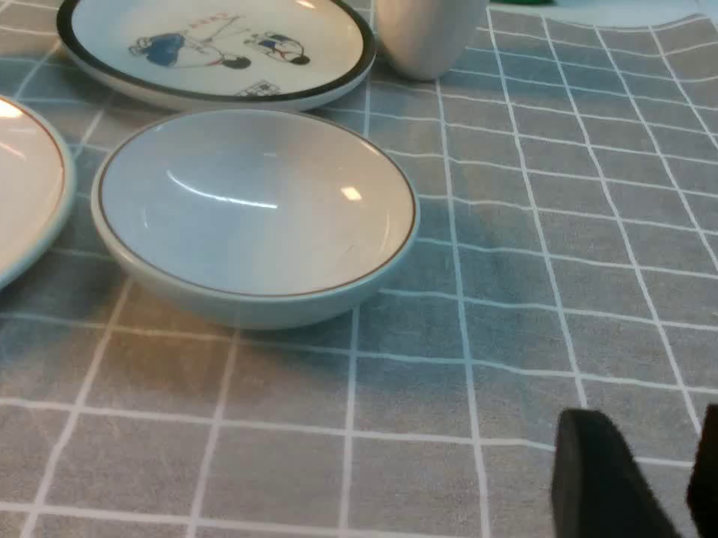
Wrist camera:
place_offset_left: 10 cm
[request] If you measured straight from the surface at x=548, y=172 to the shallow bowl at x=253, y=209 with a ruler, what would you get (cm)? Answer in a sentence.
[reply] The surface at x=548, y=172 and the shallow bowl at x=253, y=209 sit about 18.1 centimetres from each other.
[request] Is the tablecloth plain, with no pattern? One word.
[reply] No
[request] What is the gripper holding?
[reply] The gripper isn't holding anything.
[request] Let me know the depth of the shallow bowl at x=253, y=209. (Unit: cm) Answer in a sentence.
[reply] The distance from the camera to the shallow bowl at x=253, y=209 is 33.0 centimetres.
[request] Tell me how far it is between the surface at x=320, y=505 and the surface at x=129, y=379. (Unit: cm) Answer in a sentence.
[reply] Measured in 3D, the distance from the surface at x=320, y=505 to the surface at x=129, y=379 is 8.8 centimetres.
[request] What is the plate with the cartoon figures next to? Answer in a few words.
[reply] A white cup-like object
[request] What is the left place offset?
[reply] The left place offset is 10 cm.
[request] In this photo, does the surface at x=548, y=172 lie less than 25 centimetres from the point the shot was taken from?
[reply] no
